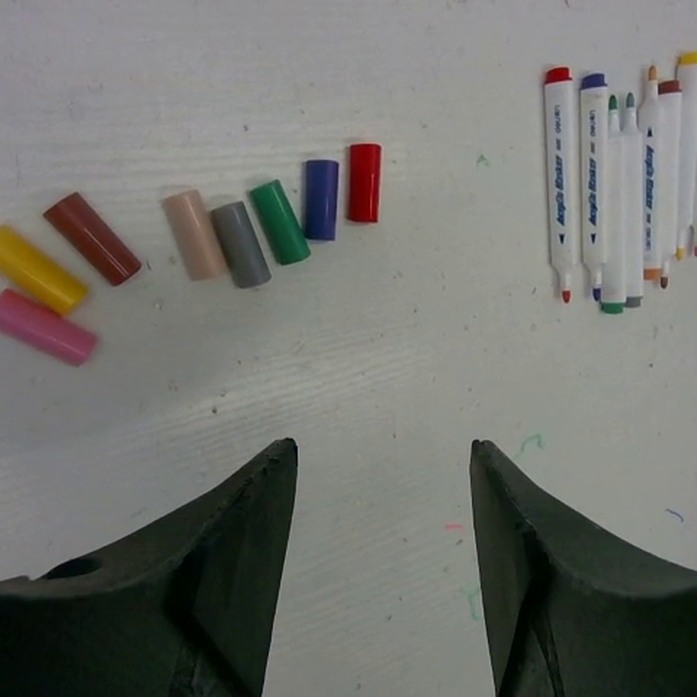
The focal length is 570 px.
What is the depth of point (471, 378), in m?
0.28
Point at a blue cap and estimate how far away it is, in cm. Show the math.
Pixel: (321, 173)
Edges: (320, 160), (320, 240)
Apparent span = 240 - 160 = 80 px
Actual span ≈ 3.0 cm
Distance from the camera = focal length × actual span / apparent span = 570 × 3.0 / 80 = 21.4 cm
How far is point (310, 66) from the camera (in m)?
0.21
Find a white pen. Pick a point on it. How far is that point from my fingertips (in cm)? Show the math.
Where the fingertips would meet: pixel (391, 446), depth ≈ 14.8 cm
White pen: pixel (556, 87), depth ≈ 26.3 cm
Forward = object depth - fingertip depth = 26.3 - 14.8 = 11.5 cm
Right of the fingertips ≈ 7.1 cm
Down from the fingertips ≈ -14.8 cm
Total distance = √(forward² + right² + down²) = √(11.5² + 7.1² + (-14.8)²) = 20.0 cm
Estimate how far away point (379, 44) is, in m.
0.23
